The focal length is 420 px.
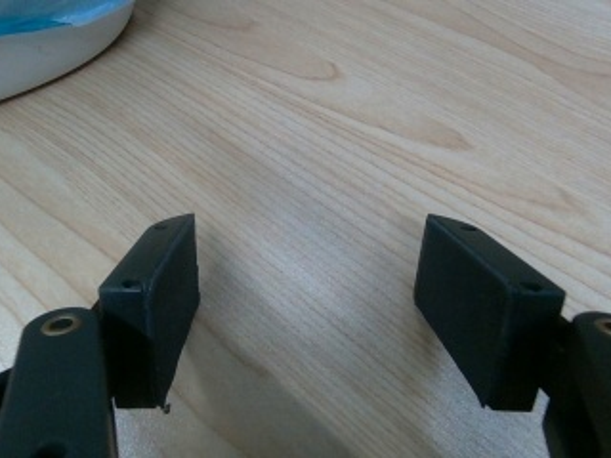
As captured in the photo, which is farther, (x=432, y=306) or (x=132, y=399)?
(x=432, y=306)

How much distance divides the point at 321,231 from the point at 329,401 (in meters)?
0.047

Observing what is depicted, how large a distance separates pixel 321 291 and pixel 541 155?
8.8cm

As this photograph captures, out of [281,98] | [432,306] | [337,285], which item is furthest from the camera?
[281,98]

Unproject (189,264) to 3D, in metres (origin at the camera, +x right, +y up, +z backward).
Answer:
(-0.025, -0.008, -0.088)

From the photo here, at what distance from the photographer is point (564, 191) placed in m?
0.137

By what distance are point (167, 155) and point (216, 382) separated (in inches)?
2.93

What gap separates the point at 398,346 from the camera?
0.357 feet

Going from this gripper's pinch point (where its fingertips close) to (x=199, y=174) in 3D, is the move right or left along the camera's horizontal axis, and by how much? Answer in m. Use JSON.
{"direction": "left", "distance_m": 0.032}

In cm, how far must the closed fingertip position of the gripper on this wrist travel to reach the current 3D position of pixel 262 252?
1.2

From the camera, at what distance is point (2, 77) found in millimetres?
129

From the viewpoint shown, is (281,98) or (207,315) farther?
(281,98)

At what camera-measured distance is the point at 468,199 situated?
133 millimetres

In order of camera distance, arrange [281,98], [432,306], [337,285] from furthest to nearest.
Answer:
1. [281,98]
2. [337,285]
3. [432,306]

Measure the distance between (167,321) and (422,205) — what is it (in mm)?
87

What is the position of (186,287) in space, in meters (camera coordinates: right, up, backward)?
(-0.025, -0.012, -0.084)

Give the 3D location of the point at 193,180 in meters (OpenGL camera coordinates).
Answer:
(-0.036, 0.015, -0.129)

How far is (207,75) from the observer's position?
5.99 inches

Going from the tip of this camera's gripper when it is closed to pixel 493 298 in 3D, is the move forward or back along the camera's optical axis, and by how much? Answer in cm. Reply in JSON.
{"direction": "back", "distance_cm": 4.1}

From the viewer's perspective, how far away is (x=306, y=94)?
0.150 meters

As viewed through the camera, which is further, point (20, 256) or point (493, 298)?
point (20, 256)

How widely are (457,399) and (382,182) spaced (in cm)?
6.5

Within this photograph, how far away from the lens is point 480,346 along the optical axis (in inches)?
2.95

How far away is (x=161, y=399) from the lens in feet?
0.229

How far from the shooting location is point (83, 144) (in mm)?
133

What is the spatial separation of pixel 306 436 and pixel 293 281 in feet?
0.127

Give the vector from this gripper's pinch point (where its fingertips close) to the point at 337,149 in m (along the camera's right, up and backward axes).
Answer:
(0.012, 0.035, -0.026)
